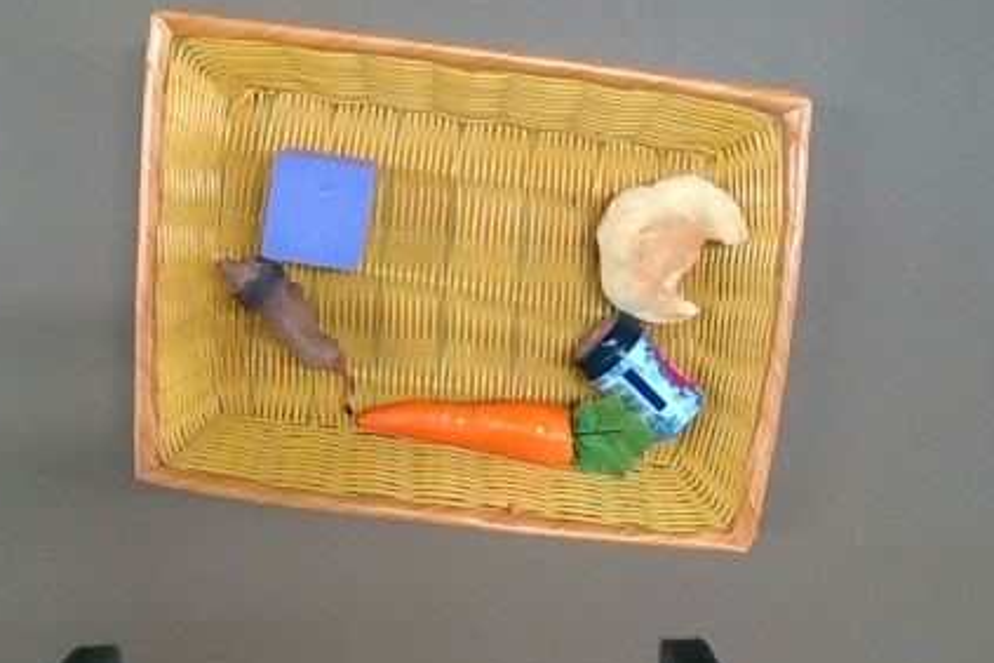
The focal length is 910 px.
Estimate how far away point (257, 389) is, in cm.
60.4
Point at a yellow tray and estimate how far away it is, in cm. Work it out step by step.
Pixel: (769, 320)
Edges: (136, 246), (794, 328)
Size in the image = sqrt((794 - 136)**2 + (328 - 246)**2) = 663 px
Actual size ~ 39.4 cm
Distance from the camera = focal length * actual size / size in the image = 910 * 39.4 / 663 = 54.1 cm
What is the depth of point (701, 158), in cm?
58.7
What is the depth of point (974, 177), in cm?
59.7
